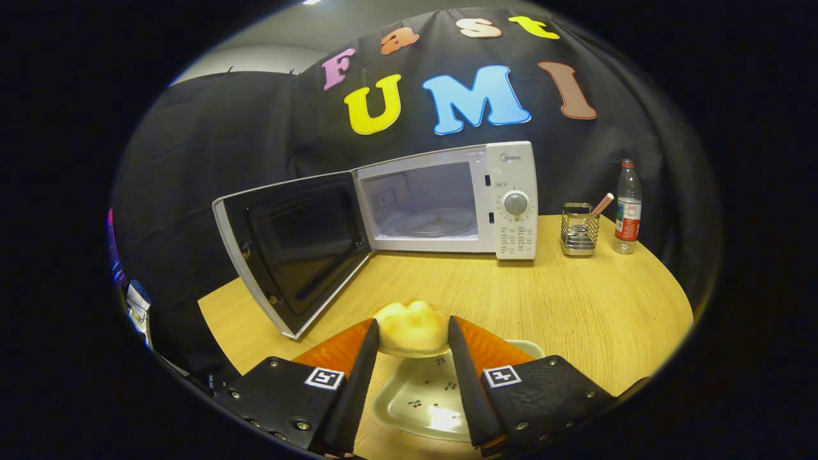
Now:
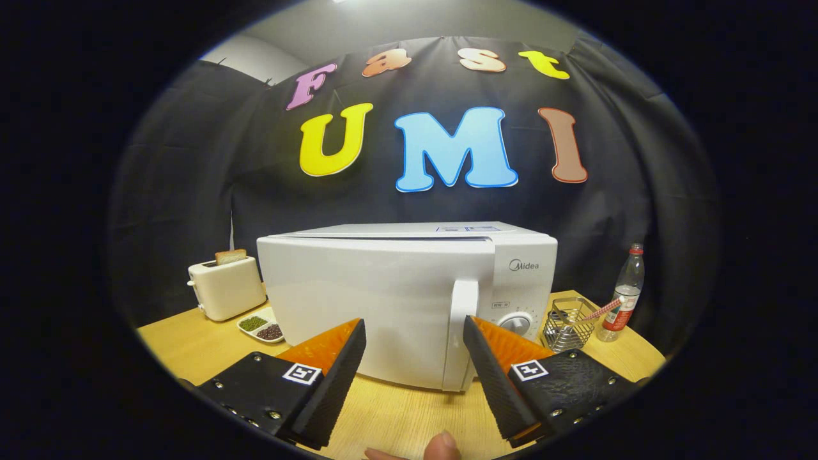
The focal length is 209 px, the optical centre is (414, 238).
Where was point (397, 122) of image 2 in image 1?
[424, 85]
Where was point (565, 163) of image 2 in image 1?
[573, 103]
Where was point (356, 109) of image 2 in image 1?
[387, 80]
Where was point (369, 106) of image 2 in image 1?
[398, 76]
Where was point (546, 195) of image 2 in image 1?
[561, 129]
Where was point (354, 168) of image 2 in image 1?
[398, 123]
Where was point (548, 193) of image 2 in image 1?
[562, 127]
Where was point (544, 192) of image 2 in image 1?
[557, 127]
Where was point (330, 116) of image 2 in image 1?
[367, 88]
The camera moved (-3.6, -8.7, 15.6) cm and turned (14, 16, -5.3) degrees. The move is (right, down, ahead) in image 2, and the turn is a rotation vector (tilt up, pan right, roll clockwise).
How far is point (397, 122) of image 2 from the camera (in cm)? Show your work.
Match in image 1: (424, 85)
Lens distortion: too large to triangulate
Depth ≈ 54.1 cm
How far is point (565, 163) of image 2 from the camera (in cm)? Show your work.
Match in image 1: (573, 103)
Lens distortion: too large to triangulate
Depth ≈ 45.3 cm
